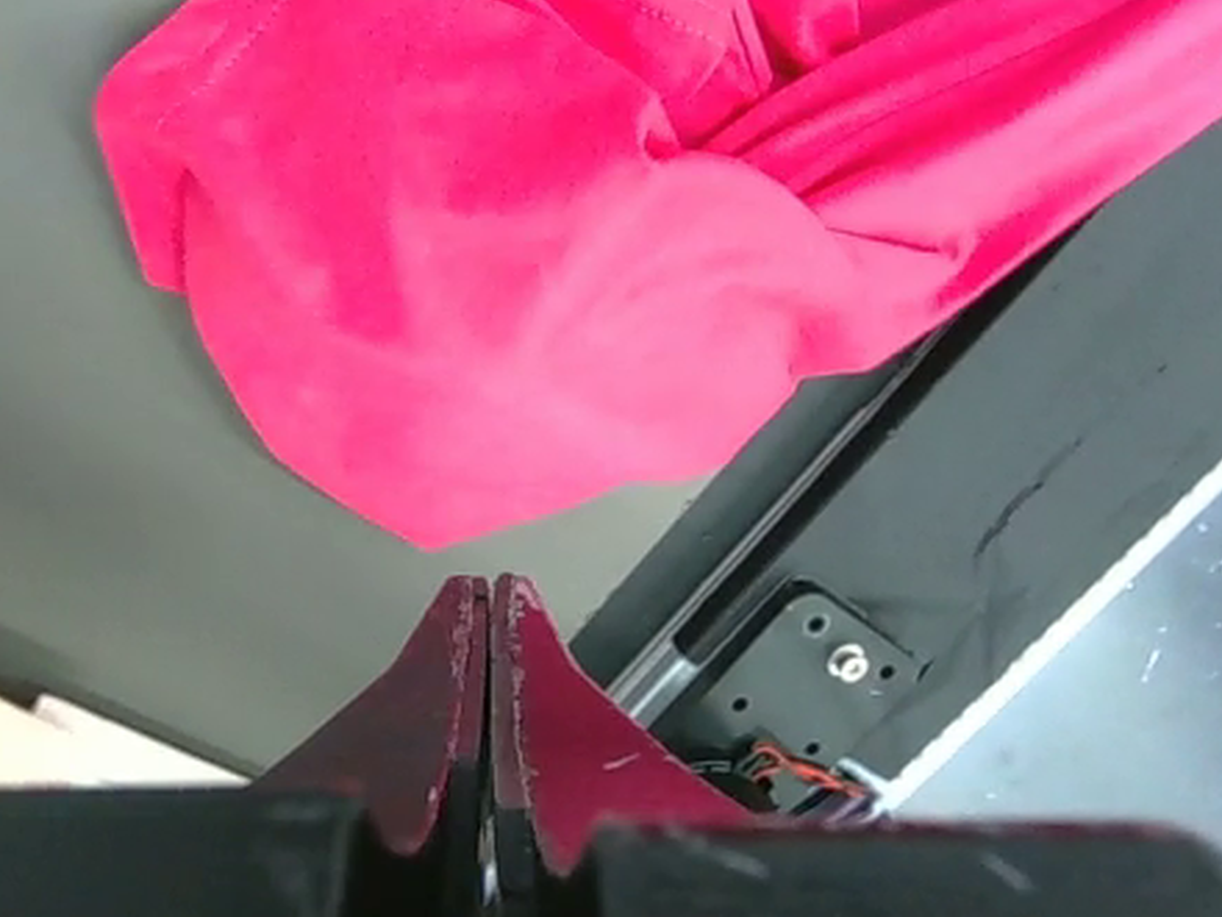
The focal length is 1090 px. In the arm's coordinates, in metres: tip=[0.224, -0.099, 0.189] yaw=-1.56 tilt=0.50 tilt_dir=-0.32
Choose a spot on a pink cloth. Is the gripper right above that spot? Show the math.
Pink cloth: pixel (576, 123)
Spot straight below the gripper: (411, 353)
Gap right in the image ~ 0.040 m
Gap up in the image ~ 0.052 m
Image right, in the arm's axes = (cos(yaw), sin(yaw)) = (cos(-1.56), sin(-1.56)) = (0.011, -1.000)
Image up, in the arm's axes = (-sin(yaw), cos(yaw)) = (1.000, 0.011)
Move = gap right * image right + gap up * image up = 0.040 * (0.011, -1.000) + 0.052 * (1.000, 0.011) = (0.052, -0.039) m
New position = tip + move = (0.224, -0.099) + (0.052, -0.039) = (0.276, -0.138) m
Length of the move = sqrt(0.052**2 + (-0.039)**2) = 0.065 m
Lined up (within 0.02 m)? 0.065 >= 0.02, so no
